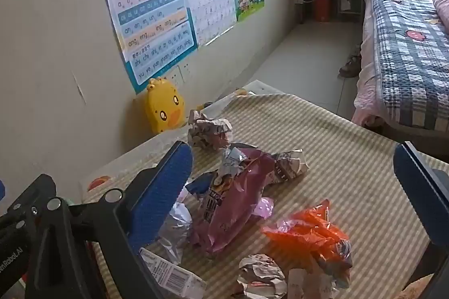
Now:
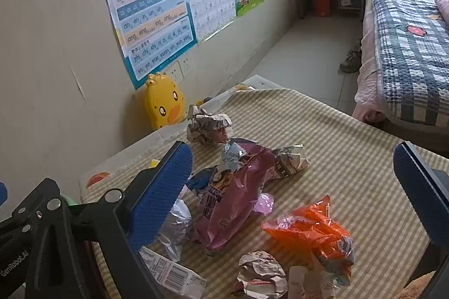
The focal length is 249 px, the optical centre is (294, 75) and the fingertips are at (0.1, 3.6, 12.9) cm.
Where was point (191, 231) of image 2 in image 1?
[192, 234]
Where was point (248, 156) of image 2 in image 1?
[248, 161]
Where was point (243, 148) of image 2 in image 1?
[243, 152]
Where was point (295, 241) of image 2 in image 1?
[294, 245]
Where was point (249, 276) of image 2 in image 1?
[248, 279]
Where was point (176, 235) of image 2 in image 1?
[176, 239]
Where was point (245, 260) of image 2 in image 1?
[245, 263]
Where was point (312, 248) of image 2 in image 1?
[311, 251]
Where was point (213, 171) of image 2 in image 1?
[213, 176]
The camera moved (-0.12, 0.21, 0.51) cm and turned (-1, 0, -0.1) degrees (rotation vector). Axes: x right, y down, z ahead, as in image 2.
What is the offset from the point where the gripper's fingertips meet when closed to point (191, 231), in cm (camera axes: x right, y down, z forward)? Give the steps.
Same point in image 1: (192, 234)
Lens distortion: too large to triangulate
Depth by eye ~ 26.4 cm
Right of the camera ~ -13.8 cm
Down from the camera ~ 20.9 cm
From the fingertips = (right, down, depth) - fingertips = (-13.8, 20.9, 26.4) - (0.1, 3.6, 12.9) = (-13.9, 17.3, 13.5) cm
If I closed now, would that point be between the fingertips? no
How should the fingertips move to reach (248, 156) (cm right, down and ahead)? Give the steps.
Same point in image 1: (248, 161)
Lens distortion: small
Corrected for the turn = (248, 161) rotated by (1, 0, 0.1) degrees = (248, 156)
Shift in x = 248 - 248 = 0 px, too small to triangulate
Depth by eye ~ 31.9 cm
Right of the camera ~ -6.2 cm
Down from the camera ~ 11.0 cm
From the fingertips = (right, down, depth) - fingertips = (-6.2, 11.0, 31.9) - (0.1, 3.6, 12.9) = (-6.3, 7.4, 19.0) cm
If I closed now, would that point be between the fingertips? no
